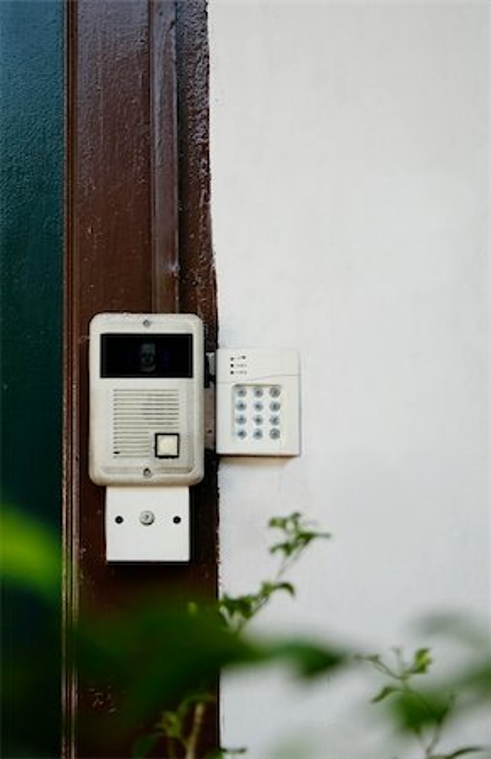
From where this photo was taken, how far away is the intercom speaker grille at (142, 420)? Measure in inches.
83.2 inches or so.
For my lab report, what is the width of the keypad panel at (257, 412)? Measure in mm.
Roughly 53 millimeters.
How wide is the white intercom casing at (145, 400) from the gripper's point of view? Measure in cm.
I'd put it at 11.9 centimeters.
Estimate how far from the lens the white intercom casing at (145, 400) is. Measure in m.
2.114 meters.
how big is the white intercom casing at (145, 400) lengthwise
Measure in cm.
I make the white intercom casing at (145, 400) about 18.5 centimeters.
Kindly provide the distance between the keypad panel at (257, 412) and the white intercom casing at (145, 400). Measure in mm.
Somewhere around 133 millimeters.
